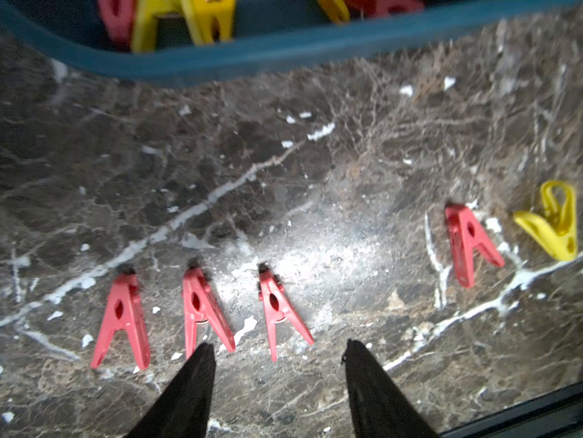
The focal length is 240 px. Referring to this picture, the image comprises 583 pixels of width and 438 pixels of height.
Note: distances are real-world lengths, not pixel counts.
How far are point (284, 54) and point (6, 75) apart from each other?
14.7 cm

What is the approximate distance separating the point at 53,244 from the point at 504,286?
30.8cm

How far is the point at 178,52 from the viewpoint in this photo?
0.069 metres

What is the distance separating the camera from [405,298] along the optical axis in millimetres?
185

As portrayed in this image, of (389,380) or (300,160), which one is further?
(300,160)

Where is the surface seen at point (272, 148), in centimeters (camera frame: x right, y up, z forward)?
(-1.2, 4.0, 14.5)

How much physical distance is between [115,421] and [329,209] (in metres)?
0.196

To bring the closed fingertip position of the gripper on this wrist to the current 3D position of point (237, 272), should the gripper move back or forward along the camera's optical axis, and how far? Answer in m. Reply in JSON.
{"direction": "forward", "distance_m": 0.061}

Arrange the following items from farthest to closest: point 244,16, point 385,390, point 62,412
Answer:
point 62,412
point 244,16
point 385,390

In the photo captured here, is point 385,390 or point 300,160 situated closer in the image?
point 385,390

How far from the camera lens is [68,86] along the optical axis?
11.9 cm

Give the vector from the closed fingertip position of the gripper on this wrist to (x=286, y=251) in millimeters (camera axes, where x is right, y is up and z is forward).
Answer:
(2, 29, 64)

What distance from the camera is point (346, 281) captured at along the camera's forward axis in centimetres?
17.3

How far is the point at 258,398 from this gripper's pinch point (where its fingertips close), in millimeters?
112

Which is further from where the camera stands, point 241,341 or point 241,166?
point 241,341

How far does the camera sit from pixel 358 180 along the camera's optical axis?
16.0cm

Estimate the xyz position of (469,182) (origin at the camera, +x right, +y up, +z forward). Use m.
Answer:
(0.121, 0.024, 0.176)

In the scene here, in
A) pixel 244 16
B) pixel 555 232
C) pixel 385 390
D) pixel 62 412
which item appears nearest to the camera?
pixel 385 390

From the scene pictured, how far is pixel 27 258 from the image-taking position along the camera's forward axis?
13.1 centimetres

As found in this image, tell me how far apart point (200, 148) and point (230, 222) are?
0.044 metres

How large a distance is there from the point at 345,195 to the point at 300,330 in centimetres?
8.6

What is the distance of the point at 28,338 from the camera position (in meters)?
0.140

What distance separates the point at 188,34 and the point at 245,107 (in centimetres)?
4.2

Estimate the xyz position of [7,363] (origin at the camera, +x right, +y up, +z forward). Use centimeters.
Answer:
(-17.3, -8.2, 14.0)

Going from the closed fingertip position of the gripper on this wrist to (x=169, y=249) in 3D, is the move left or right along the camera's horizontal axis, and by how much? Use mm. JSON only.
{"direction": "left", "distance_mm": 69}

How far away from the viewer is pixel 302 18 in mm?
130

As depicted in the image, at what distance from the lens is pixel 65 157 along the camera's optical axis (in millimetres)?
125
